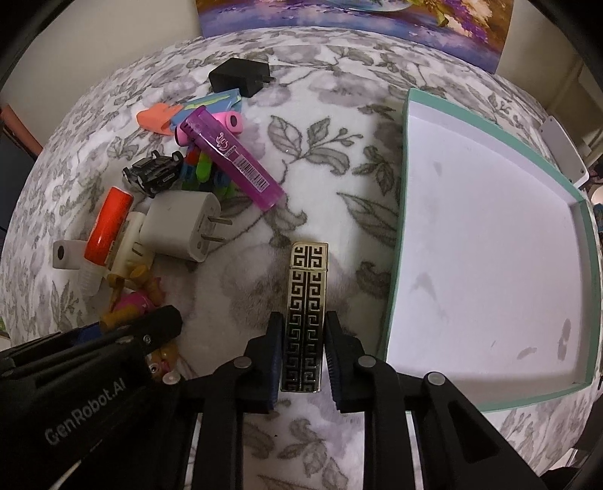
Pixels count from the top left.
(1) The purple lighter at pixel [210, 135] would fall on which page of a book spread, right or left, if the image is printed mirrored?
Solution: right
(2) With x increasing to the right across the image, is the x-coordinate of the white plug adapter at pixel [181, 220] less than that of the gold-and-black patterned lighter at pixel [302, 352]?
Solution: yes
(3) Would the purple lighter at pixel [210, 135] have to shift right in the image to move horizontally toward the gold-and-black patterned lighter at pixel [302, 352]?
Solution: yes
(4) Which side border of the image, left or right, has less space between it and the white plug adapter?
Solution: left
